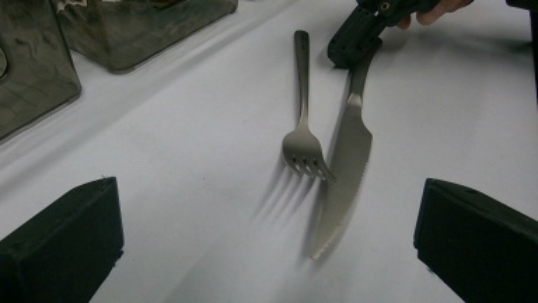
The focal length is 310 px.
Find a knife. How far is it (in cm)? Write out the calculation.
Location: (350, 152)
Edges: (334, 146), (369, 154)
Apparent size = sqrt((369 - 334)^2 + (154 - 146)^2) = 36 px
Physical size ≈ 2.2 cm
Depth = focal length * physical size / apparent size = 310 * 2.2 / 36 = 18.9 cm
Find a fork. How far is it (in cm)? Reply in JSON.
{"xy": [301, 146], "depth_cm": 17.9}
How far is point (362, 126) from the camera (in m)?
0.199
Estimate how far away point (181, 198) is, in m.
0.151
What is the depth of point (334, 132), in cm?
19.4
